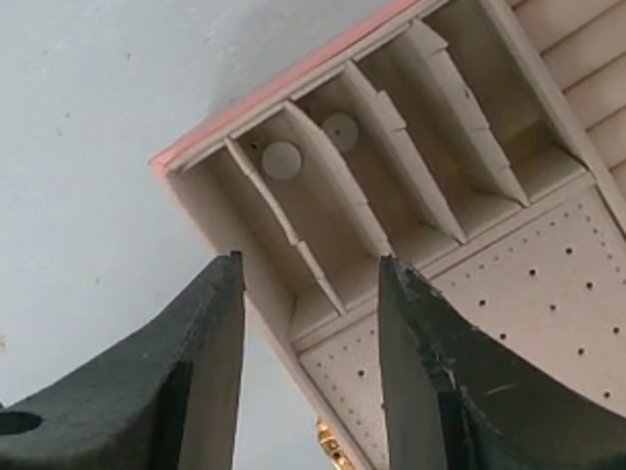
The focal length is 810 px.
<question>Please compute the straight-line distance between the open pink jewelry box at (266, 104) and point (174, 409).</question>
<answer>Approx. 14.2 cm.</answer>
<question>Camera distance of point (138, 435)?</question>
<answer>Approx. 7.2 cm.</answer>
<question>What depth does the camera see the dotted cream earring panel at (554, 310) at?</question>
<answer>Approx. 23.0 cm.</answer>
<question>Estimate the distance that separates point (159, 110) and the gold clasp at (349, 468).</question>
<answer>Approx. 14.5 cm.</answer>
